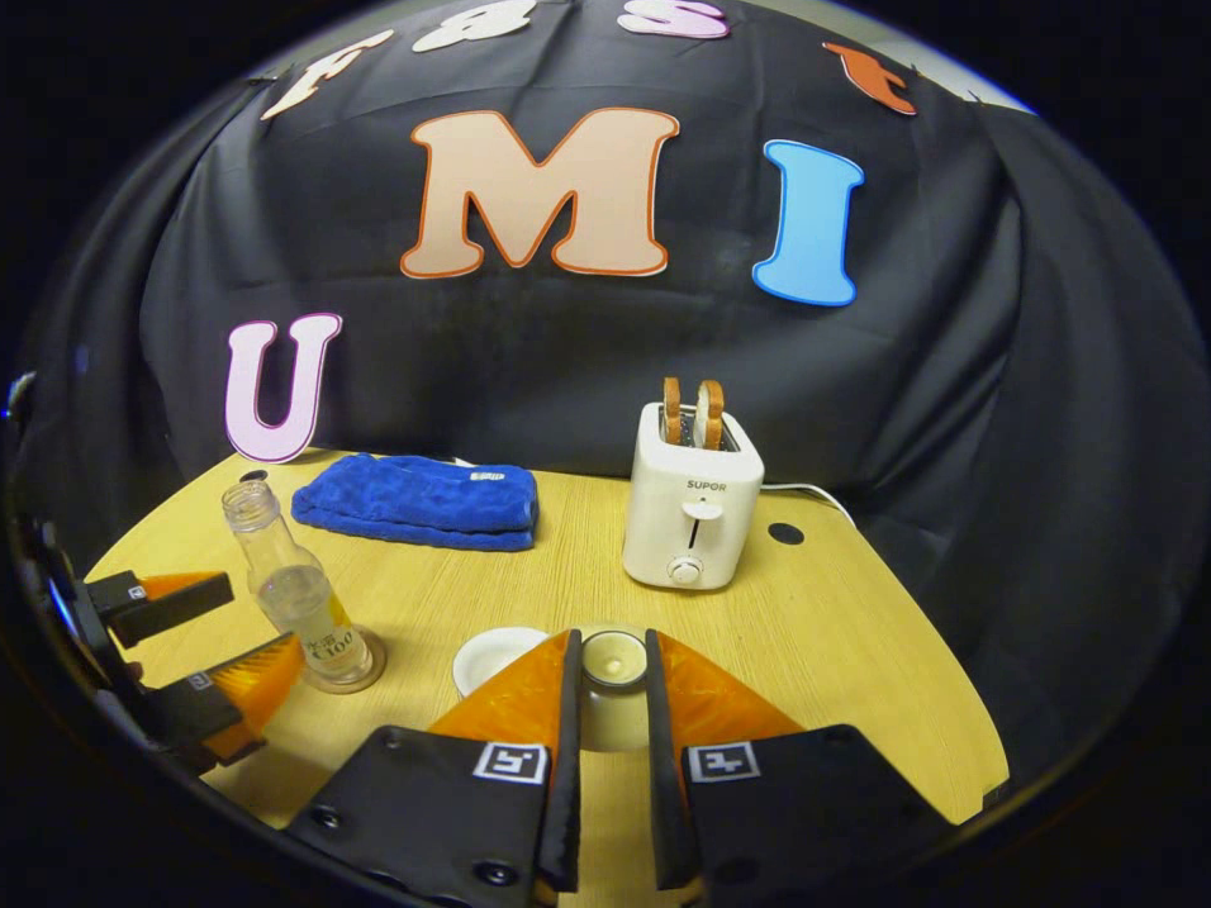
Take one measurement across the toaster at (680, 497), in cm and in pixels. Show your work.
Real size ≈ 12.3 cm
Endpoints: (630, 491), (752, 507)
Size in the image = √((752 - 630)² + (507 - 491)²) = 123 px
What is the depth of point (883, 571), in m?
0.47
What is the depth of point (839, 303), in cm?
50.6
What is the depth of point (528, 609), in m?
0.39
